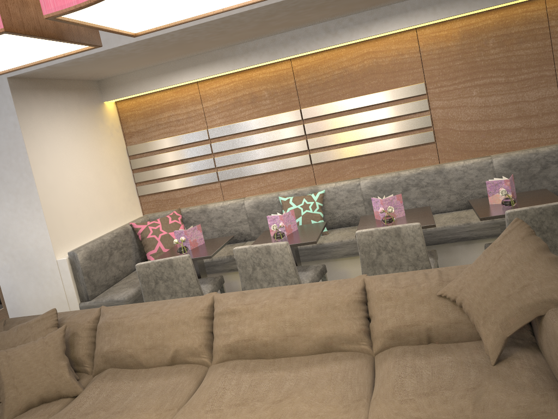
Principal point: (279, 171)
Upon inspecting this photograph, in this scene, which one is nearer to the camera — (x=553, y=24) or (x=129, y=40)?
(x=129, y=40)

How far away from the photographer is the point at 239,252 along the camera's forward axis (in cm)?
302

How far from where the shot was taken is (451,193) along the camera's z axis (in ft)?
12.8

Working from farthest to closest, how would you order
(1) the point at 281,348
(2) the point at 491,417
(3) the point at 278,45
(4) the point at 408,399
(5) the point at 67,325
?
(3) the point at 278,45
(5) the point at 67,325
(1) the point at 281,348
(4) the point at 408,399
(2) the point at 491,417

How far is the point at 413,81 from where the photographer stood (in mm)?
4014

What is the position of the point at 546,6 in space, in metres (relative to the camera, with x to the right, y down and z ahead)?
(2.06, -1.27, 3.70)

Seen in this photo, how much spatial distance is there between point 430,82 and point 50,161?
10.1ft

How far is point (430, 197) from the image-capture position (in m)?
3.96

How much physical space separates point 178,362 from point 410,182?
239cm

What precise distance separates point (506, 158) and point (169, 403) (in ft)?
9.94

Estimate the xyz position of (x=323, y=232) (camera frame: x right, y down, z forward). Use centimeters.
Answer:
(38, 51, 404)

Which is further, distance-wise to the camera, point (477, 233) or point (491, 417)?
point (477, 233)

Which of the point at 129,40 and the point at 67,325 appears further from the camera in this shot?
the point at 129,40

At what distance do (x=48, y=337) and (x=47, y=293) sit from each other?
1.33m

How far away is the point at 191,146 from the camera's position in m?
4.57

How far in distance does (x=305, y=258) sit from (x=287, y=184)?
0.80m

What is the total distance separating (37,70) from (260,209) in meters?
2.08

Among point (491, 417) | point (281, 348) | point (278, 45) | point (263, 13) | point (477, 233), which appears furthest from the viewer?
point (278, 45)

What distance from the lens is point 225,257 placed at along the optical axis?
405 centimetres

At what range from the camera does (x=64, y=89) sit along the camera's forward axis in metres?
4.00

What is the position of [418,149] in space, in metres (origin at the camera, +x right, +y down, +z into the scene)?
(1.18, -0.19, 4.09)

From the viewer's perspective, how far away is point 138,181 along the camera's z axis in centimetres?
474

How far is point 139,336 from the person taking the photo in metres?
2.45
